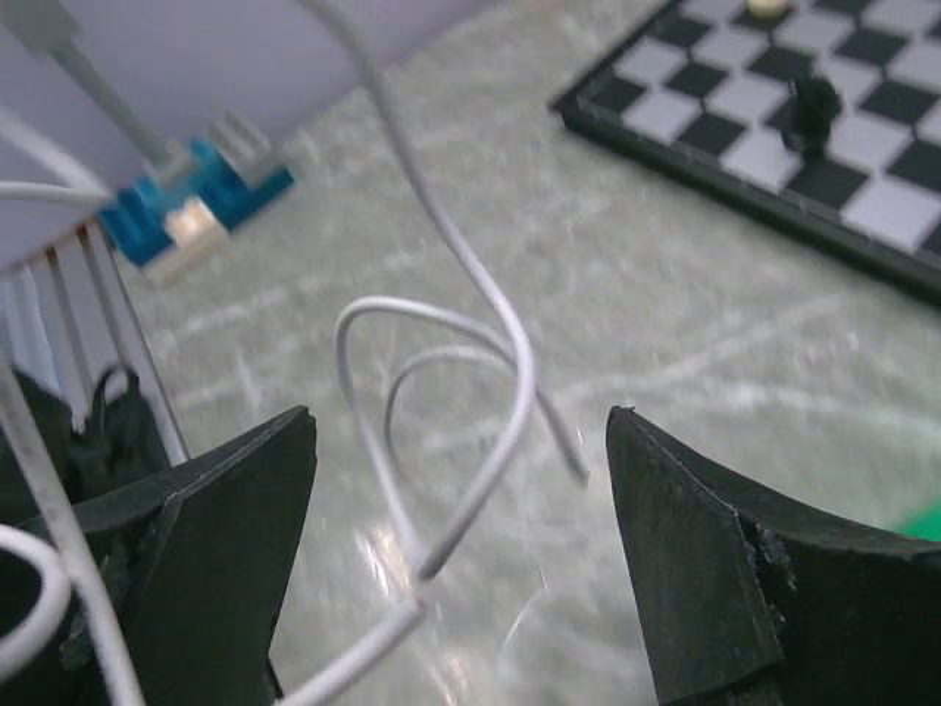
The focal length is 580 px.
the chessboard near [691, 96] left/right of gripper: Right.
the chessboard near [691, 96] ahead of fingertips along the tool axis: 0.27 metres.
